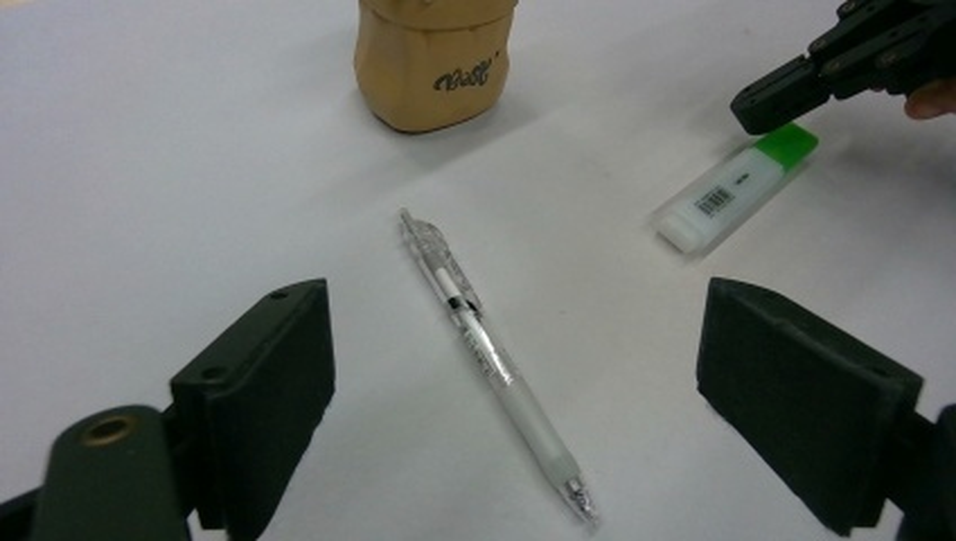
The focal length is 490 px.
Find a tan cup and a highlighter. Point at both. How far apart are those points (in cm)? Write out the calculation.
Tan cup: pixel (434, 43), depth: about 22.2 cm
Highlighter: pixel (729, 194), depth: about 24.2 cm
Offset across the image: about 16.0 cm
Depth offset = 24.2 - 22.2 = 2.0 cm
Total distance = sqrt(offset across the image^2 + depth offset^2) = sqrt(16.0^2 + 2.0^2) = 16.1 cm
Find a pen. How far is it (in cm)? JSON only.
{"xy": [422, 235], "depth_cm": 21.8}
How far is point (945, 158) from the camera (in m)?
0.31
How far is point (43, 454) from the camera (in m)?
0.16
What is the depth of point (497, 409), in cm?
18.4
